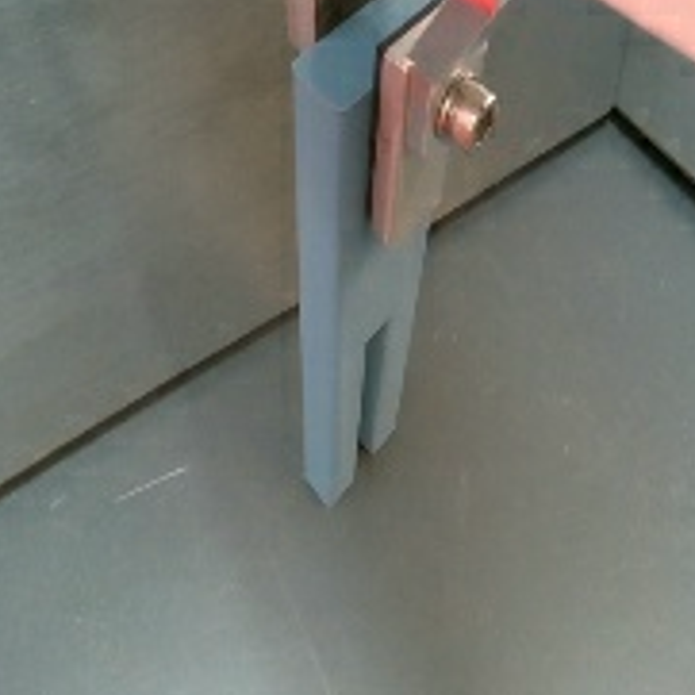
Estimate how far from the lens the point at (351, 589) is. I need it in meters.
The point at (351, 589) sits about 0.225 meters away.
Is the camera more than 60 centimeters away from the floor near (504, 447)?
No
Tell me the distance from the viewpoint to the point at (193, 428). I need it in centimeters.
I'd estimate 25.5 centimeters.
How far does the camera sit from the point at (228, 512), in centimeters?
23.9 centimeters or so.
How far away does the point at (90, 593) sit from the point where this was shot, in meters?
Somewhere near 0.225 meters.
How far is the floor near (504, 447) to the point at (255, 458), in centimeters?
It's about 10.2 centimeters.
